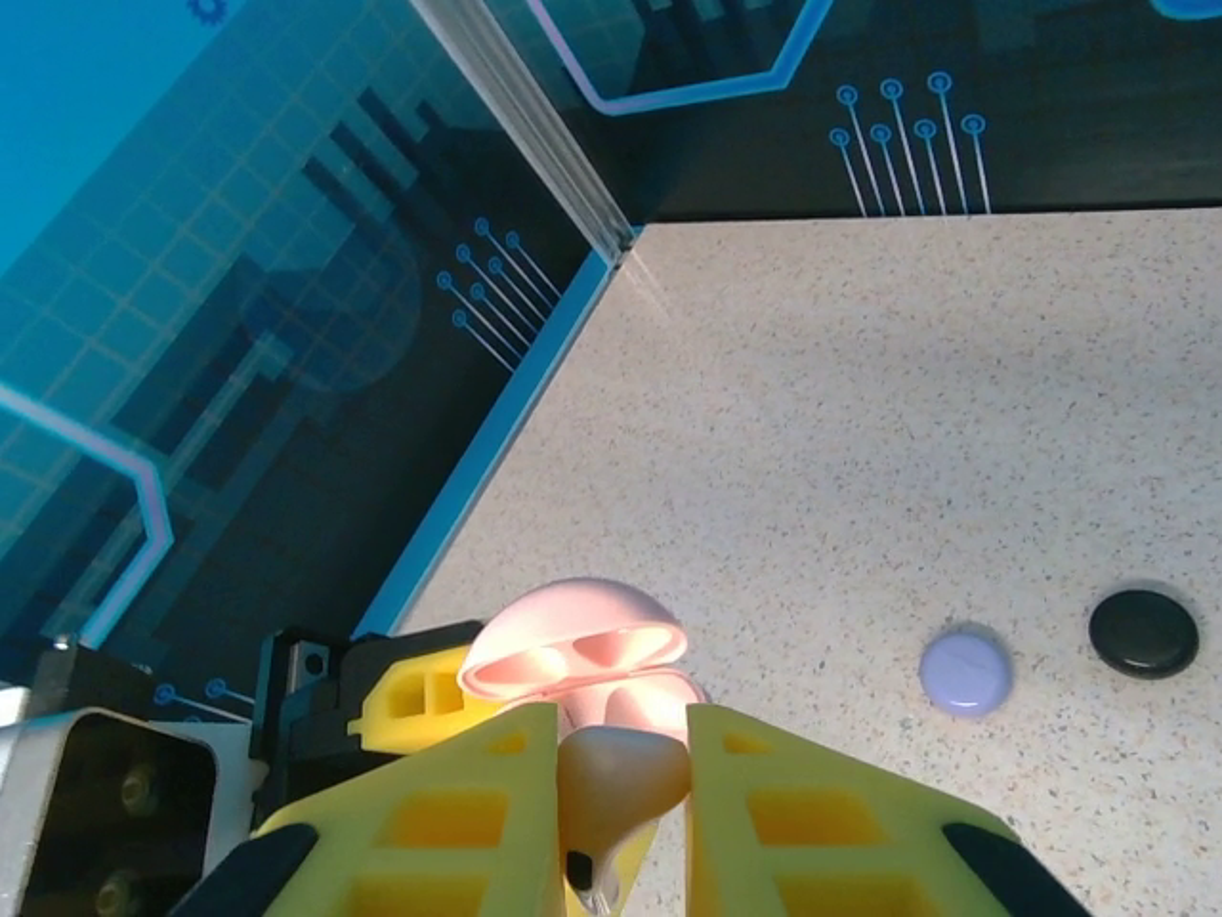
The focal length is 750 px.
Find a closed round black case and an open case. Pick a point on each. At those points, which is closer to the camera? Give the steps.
Closed round black case: pixel (1146, 631), depth ~ 39.8 cm
Open case: pixel (571, 639), depth ~ 14.3 cm
Compare the depths: 14.3 < 39.8
Closer: open case
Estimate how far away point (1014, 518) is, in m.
0.48
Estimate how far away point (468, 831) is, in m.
0.07
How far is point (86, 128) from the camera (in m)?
0.53
